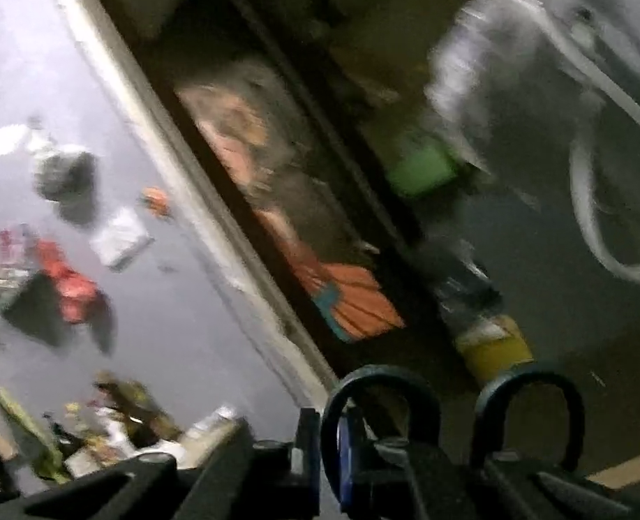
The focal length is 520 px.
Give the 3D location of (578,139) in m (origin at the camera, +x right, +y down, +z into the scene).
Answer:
(0.338, -0.163, 0.610)

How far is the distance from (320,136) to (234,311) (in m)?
0.850

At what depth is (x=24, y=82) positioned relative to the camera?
115.5 centimetres

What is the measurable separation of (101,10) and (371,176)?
1.229 metres

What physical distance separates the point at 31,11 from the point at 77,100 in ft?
1.040

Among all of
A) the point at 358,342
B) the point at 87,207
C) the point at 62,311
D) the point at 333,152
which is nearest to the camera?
the point at 87,207

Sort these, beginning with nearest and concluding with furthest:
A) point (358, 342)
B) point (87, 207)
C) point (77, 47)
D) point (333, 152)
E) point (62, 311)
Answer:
point (77, 47) < point (87, 207) < point (62, 311) < point (333, 152) < point (358, 342)

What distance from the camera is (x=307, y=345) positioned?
3.683ft

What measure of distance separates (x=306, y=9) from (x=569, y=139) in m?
1.765

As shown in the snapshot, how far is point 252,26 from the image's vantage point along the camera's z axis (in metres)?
1.723

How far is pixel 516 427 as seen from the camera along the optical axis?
53.9cm

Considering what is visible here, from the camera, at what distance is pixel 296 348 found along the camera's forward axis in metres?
1.098

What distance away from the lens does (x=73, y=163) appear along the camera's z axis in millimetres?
1115

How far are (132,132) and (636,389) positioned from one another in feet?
3.437

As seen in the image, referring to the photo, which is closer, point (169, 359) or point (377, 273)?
point (169, 359)

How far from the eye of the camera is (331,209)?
1814mm

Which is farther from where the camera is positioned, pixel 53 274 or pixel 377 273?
pixel 377 273

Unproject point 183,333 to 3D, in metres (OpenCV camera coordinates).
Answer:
(-0.325, 0.171, 1.192)

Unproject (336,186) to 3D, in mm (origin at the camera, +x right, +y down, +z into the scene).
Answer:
(57, -253, 1777)

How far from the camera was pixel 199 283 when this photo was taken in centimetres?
112.0

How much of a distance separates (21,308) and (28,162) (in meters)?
0.464

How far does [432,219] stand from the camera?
2112 mm
